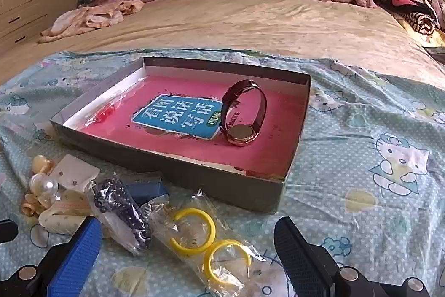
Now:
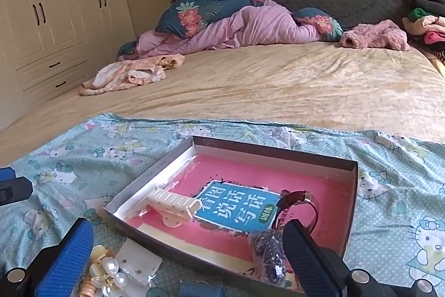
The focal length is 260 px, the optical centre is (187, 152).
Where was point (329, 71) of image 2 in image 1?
[289, 14]
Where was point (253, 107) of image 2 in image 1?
[207, 38]
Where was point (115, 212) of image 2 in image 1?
[60, 122]
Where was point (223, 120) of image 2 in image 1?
[176, 48]
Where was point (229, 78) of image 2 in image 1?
[186, 17]
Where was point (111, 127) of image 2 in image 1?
[65, 63]
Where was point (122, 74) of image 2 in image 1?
[80, 19]
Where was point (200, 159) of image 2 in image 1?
[150, 79]
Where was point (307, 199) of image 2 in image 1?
[254, 84]
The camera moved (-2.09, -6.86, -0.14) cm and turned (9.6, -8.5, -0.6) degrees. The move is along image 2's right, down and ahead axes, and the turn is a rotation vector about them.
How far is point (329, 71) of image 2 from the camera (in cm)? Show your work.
In image 1: (289, 14)
Lens distortion: too large to triangulate
Depth: about 81.1 cm
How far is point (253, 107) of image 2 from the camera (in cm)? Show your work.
In image 1: (207, 38)
Lens distortion: too large to triangulate
Depth: about 65.2 cm
